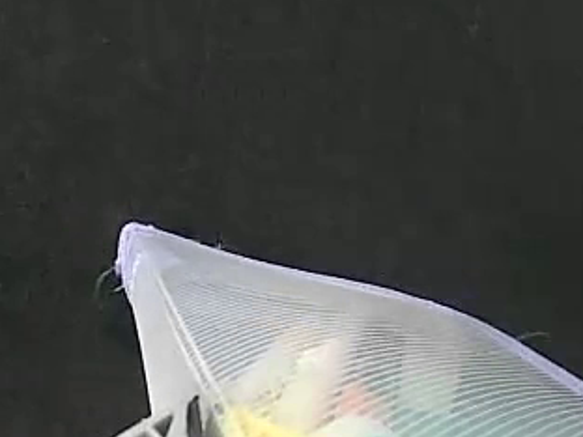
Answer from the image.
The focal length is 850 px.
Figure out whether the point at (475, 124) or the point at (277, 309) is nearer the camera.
the point at (277, 309)
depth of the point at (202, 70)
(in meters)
0.323 meters
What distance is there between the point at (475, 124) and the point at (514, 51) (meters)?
0.038 meters
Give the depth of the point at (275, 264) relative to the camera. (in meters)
0.303 meters
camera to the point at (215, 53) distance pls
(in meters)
0.327 meters
